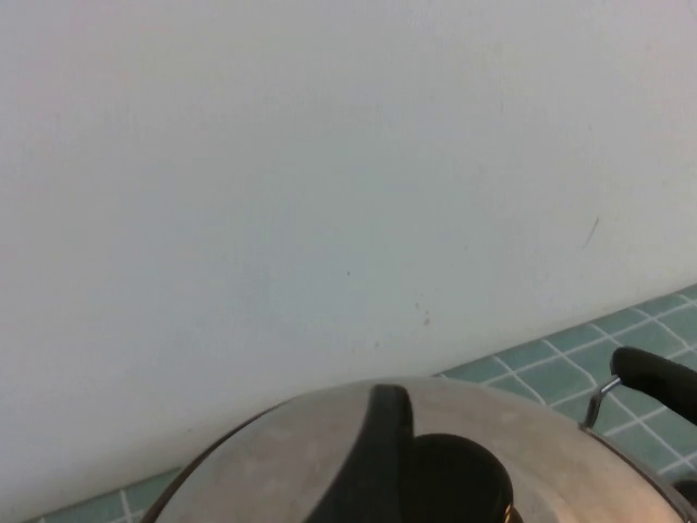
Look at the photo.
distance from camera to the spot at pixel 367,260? About 0.460 metres.
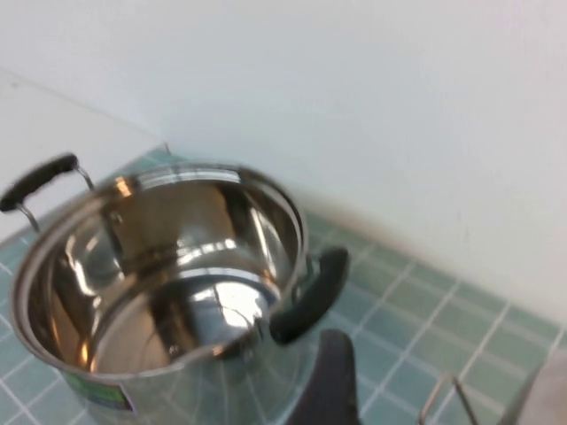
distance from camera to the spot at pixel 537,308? About 0.497 metres.
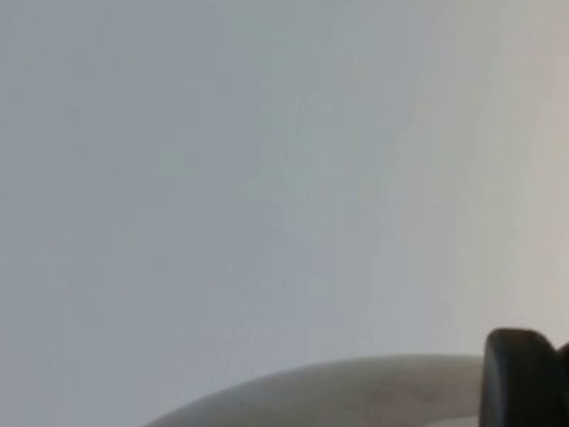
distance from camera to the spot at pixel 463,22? About 0.410 metres.
